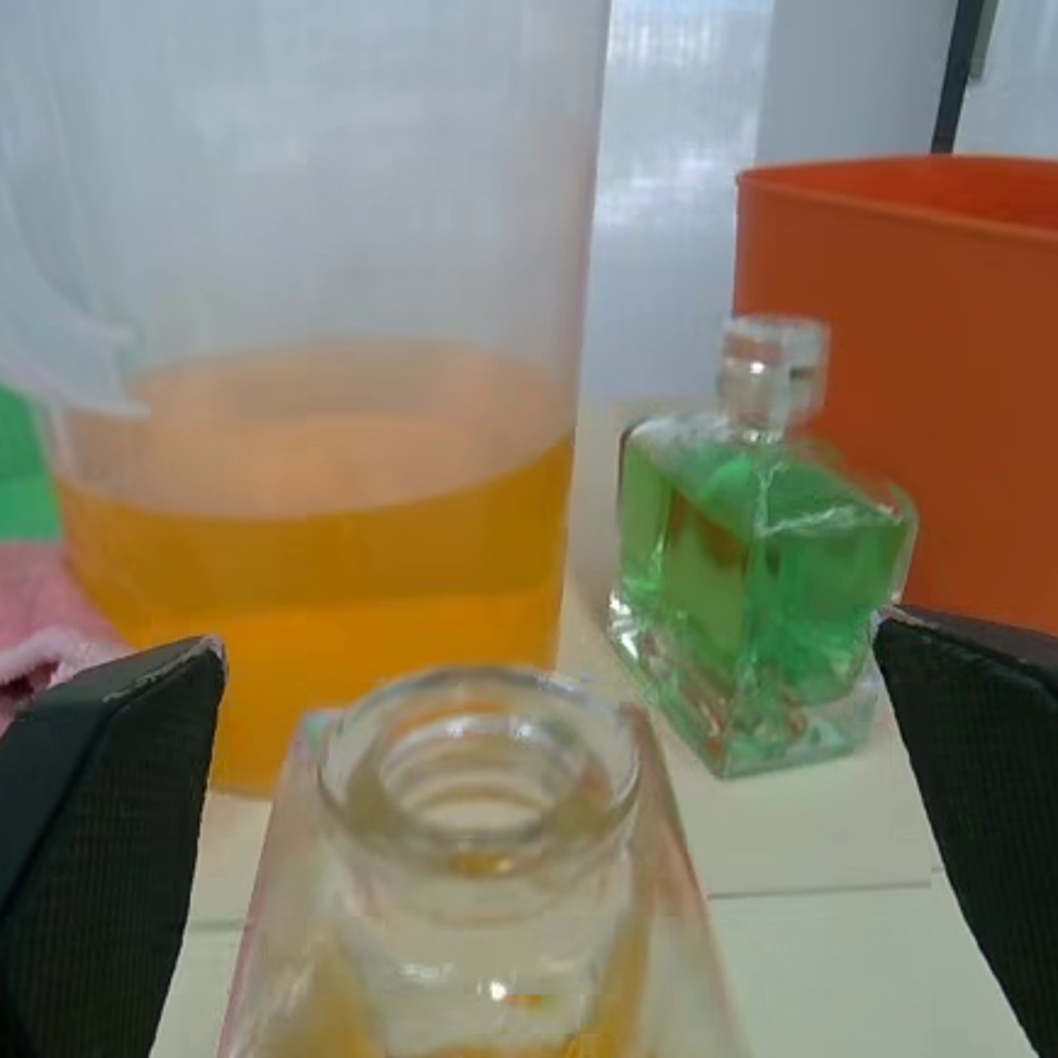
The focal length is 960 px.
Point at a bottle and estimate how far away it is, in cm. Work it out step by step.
Pixel: (764, 554)
Opposite edges: (747, 773), (780, 318)
Span in pixels = sqrt((780 - 747)^2 + (773 - 318)^2) = 456 px
Real span: about 13.3 cm
Distance from the camera = focal length * real span / span in pixels = 960 * 13.3 / 456 = 28.0 cm
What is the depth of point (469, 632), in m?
0.27
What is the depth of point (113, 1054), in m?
0.07
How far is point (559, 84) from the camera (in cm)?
24.1
